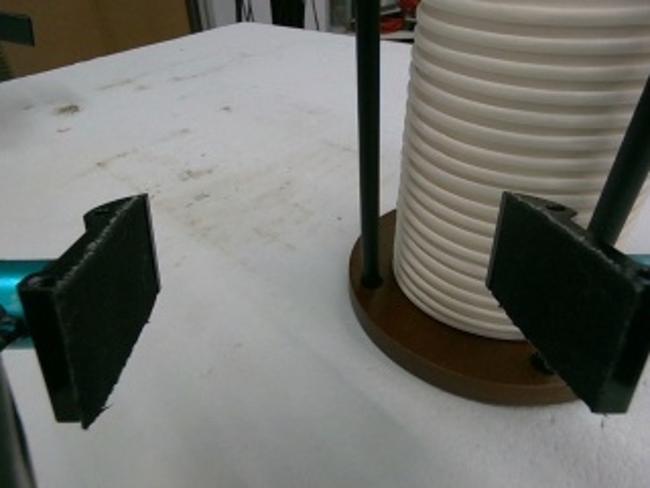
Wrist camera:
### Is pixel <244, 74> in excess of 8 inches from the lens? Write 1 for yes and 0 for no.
1

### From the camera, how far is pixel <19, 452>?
Roughly 0.045 meters from the viewpoint.

